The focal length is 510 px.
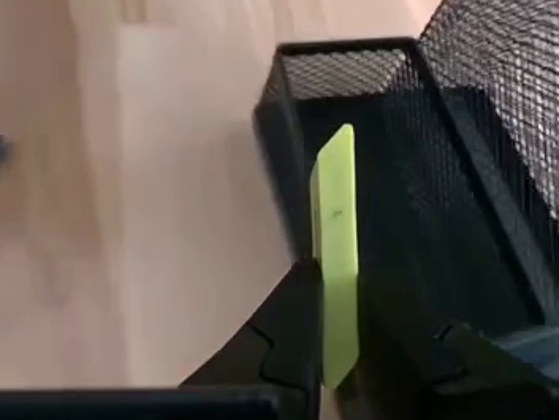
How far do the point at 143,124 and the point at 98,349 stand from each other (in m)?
0.077

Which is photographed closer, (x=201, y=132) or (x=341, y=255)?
(x=341, y=255)

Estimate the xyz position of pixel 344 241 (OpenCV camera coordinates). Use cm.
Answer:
(1.2, 0.6, 9.6)

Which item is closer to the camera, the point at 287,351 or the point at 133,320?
the point at 287,351

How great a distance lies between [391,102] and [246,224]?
0.073 meters

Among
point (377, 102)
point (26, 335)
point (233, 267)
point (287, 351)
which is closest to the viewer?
point (287, 351)

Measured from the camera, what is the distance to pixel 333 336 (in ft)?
0.293

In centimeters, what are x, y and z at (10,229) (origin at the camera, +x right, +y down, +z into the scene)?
(-8.0, 0.6, 15.3)

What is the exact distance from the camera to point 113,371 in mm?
144

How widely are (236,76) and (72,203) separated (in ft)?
0.258

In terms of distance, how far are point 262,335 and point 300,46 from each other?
0.120 meters

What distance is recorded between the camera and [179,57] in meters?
0.196

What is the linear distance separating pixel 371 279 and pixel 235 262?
0.261ft

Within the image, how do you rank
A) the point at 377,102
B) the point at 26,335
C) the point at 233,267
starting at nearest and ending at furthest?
1. the point at 26,335
2. the point at 233,267
3. the point at 377,102

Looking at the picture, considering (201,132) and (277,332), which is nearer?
(277,332)

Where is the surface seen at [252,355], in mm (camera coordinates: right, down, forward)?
(-3, 18, 65)

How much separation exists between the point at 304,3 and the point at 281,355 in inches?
7.68

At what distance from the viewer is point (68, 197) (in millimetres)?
162

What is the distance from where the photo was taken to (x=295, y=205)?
0.166 m

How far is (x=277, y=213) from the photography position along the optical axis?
0.583 feet

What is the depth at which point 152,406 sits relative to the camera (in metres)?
0.035

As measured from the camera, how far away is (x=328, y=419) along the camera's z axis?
0.153m

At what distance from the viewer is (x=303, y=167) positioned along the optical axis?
6.24 inches
